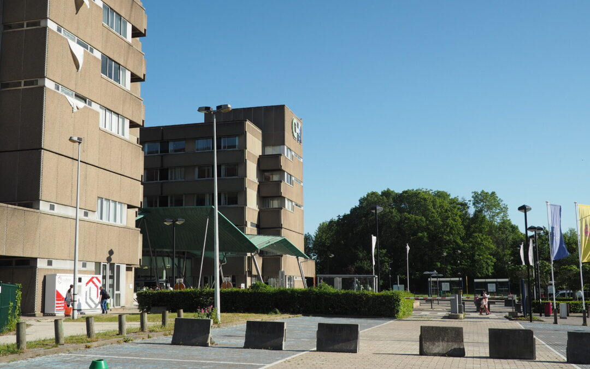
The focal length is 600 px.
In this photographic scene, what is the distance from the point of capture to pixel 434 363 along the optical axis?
14000 mm

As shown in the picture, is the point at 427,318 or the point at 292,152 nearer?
the point at 427,318

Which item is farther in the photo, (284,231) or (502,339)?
(284,231)

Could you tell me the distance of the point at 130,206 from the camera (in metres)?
45.7

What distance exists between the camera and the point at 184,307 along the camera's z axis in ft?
116

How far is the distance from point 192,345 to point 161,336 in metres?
2.92

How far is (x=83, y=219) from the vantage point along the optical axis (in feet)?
124

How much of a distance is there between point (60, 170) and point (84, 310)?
8.45 m

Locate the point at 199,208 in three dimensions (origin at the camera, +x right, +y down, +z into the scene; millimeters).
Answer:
(-7117, 1744, 44750)

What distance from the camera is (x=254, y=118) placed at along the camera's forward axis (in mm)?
72375

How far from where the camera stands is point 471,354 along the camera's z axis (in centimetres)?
1617

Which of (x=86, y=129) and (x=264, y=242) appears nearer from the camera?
(x=86, y=129)

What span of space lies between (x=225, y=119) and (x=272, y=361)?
59.9 metres

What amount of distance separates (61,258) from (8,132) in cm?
804

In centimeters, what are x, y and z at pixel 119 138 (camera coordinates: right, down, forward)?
(-1255, -333, 4322)

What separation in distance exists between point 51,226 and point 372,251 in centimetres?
2008

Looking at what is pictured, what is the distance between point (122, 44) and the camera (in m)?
44.2

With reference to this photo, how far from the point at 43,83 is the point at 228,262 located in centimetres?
3232

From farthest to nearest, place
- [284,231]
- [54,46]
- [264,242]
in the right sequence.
[284,231] > [264,242] > [54,46]

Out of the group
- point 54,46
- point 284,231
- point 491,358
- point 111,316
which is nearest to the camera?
point 491,358

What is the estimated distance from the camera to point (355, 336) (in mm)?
16203

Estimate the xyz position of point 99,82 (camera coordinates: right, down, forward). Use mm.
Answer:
(-13221, -6879, 40812)

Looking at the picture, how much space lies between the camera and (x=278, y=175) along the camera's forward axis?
70.1 meters
